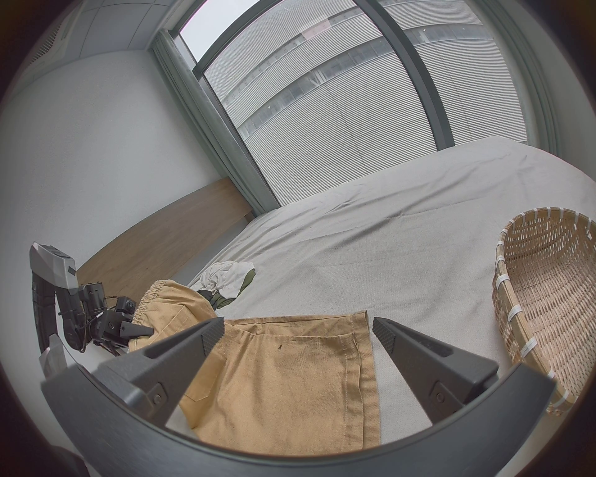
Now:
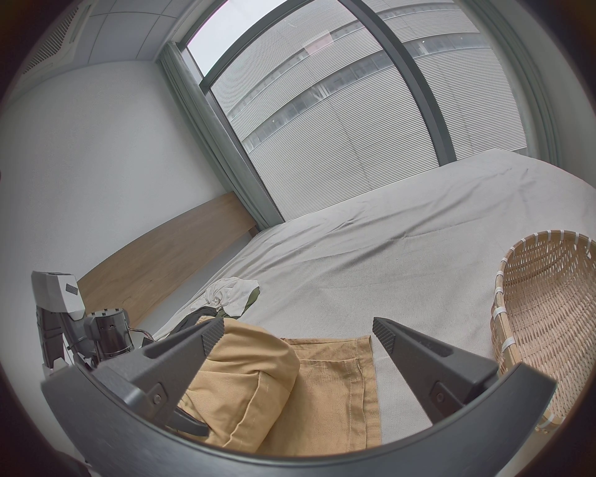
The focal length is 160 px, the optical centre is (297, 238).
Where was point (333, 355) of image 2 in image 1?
[328, 331]
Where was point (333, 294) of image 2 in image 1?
[328, 272]
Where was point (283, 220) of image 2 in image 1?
[279, 205]
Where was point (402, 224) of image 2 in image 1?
[399, 204]
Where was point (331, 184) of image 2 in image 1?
[328, 168]
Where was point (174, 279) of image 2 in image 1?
[171, 265]
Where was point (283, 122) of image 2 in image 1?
[279, 108]
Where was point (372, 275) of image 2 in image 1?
[367, 252]
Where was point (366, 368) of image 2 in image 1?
[362, 343]
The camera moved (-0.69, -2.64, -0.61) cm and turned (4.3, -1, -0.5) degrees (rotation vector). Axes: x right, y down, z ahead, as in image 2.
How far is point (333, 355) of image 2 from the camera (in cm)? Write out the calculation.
In image 1: (328, 331)
Lens distortion: too large to triangulate
Depth by eye ≈ 21.1 cm
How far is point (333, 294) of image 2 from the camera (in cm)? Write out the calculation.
In image 1: (328, 272)
Lens distortion: small
With the camera's turn undone = (328, 272) rotated by (-4.3, 1, 0.5) degrees = (331, 285)
Shift in y = 285 - 294 = -9 px, too small to triangulate
Depth by eye ≈ 35.8 cm
